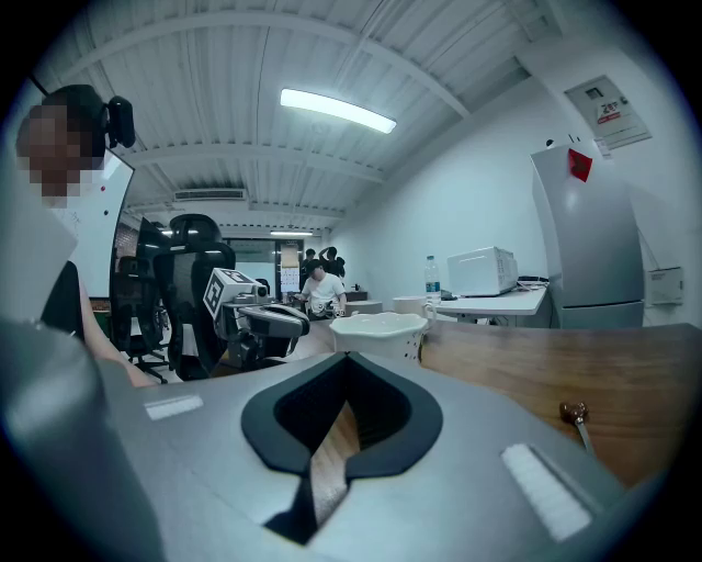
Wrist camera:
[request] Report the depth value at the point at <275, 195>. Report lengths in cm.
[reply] 331.1
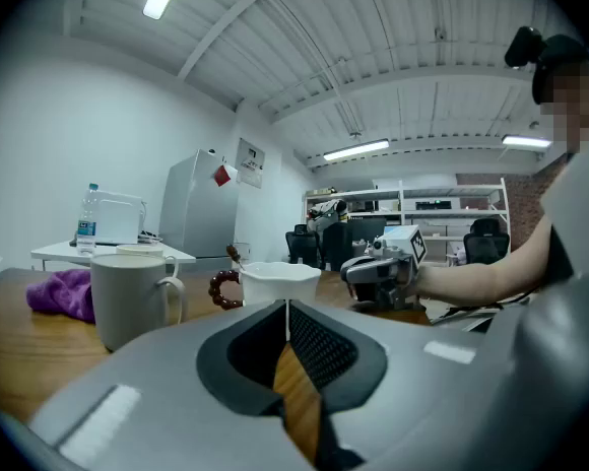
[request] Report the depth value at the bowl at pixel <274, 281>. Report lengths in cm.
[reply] 20.1
